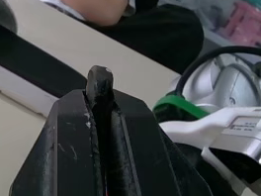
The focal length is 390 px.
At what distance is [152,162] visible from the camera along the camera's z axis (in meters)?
0.068

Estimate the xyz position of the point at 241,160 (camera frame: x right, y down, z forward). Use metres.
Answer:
(0.051, 0.029, 0.198)

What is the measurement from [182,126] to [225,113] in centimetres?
3.3

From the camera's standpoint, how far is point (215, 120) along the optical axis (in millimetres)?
220

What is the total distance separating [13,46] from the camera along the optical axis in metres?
0.383

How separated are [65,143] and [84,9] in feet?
3.177

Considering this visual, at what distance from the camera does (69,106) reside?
8.1 centimetres

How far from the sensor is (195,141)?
232 mm

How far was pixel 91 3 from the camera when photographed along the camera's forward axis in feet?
3.288

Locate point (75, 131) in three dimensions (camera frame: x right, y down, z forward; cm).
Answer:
(-1.0, 0.6, 7.1)

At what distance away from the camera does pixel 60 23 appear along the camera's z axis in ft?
2.051

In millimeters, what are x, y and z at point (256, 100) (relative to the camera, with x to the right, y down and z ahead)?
(78, 1, 264)

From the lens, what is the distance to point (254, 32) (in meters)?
1.450

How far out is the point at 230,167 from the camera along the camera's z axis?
21.9cm
